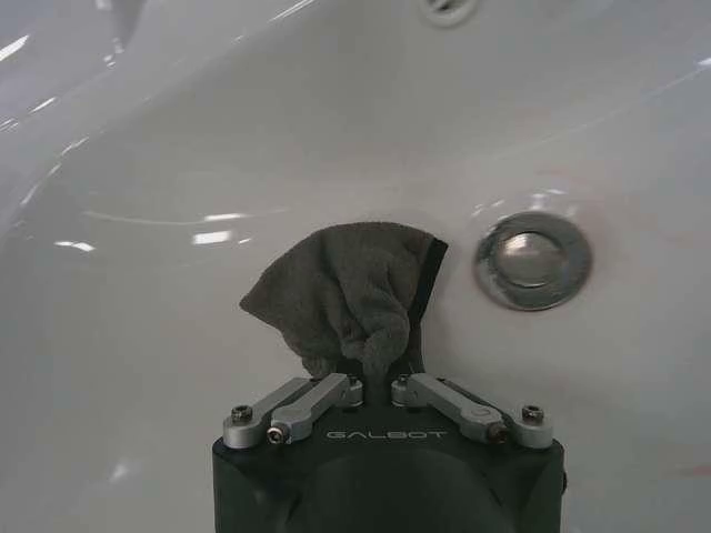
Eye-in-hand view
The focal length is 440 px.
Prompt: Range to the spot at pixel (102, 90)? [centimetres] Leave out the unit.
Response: 25.8

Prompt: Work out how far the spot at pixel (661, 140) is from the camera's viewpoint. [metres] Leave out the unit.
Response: 0.209

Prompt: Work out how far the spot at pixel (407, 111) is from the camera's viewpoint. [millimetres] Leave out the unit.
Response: 235

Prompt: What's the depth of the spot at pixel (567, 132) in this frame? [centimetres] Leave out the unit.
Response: 22.5

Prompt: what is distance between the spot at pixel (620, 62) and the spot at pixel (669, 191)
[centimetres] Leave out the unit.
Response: 6.6

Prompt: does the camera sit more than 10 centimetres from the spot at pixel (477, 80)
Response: Yes.

